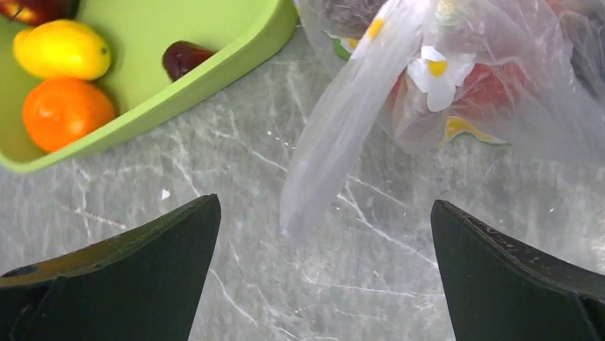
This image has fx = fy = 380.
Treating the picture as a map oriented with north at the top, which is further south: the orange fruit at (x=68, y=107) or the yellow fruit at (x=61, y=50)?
The orange fruit.
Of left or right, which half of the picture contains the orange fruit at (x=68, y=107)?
Left.
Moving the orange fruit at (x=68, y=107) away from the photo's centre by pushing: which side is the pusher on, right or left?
Right.
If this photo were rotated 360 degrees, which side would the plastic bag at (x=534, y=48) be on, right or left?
Right.
